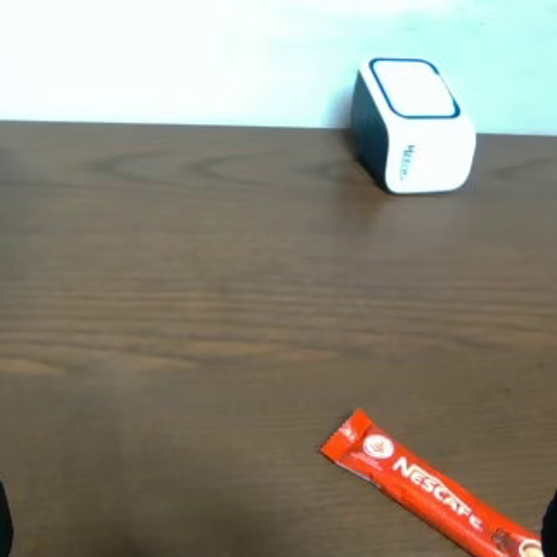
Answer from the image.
Prompt: How far forward until the jaws are level with the long red snack wrapper @ (364,450)?
Response: 15.2 cm

Prompt: Tell me the sideways distance I'd have to cover to line up with the white barcode scanner @ (414,132).
Response: right by 12.0 cm

Prompt: What is the remaining forward travel for the fingers to reach the white barcode scanner @ (414,132)?
Response: 43.0 cm

Prompt: Would you say the long red snack wrapper @ (364,450) is left or right of the gripper?
Response: right

